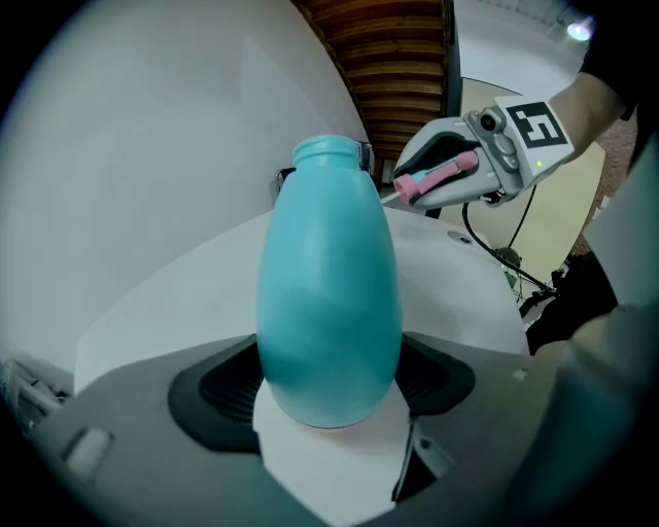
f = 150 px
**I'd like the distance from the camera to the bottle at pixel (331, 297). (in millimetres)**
Roughly 50 millimetres.

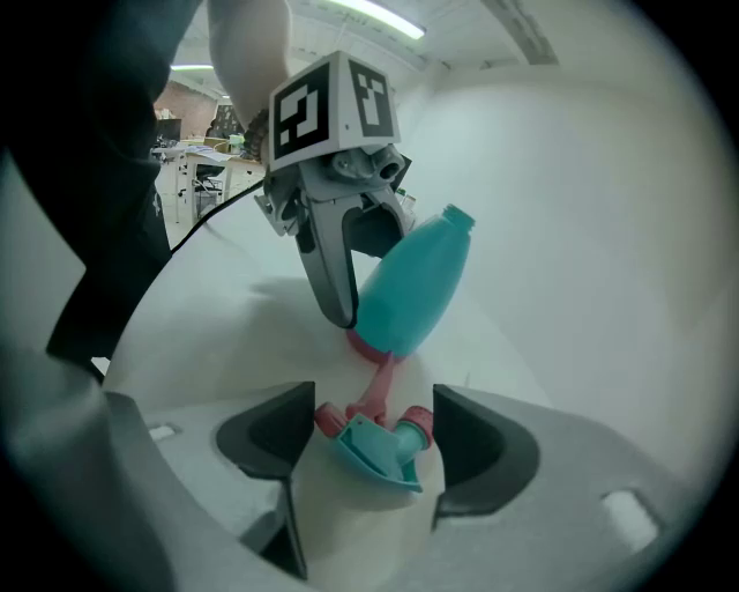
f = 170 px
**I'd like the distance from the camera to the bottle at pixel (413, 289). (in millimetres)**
Roughly 122 millimetres.

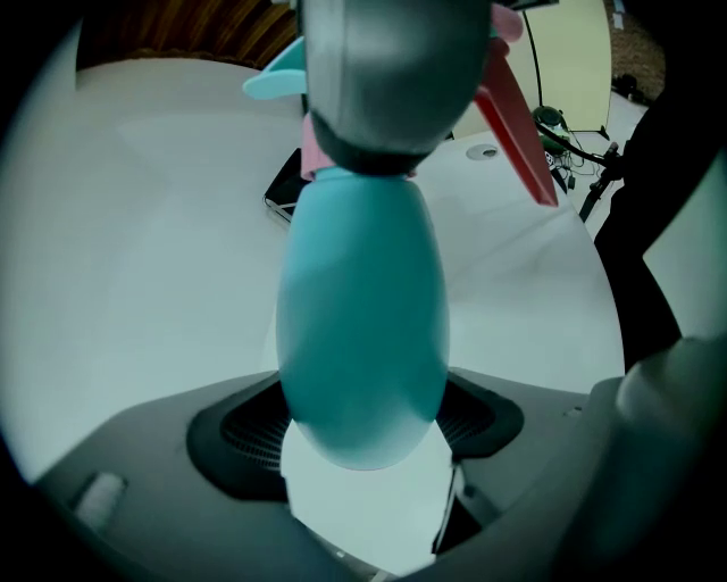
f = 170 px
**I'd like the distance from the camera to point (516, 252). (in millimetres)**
Roughly 168 millimetres.

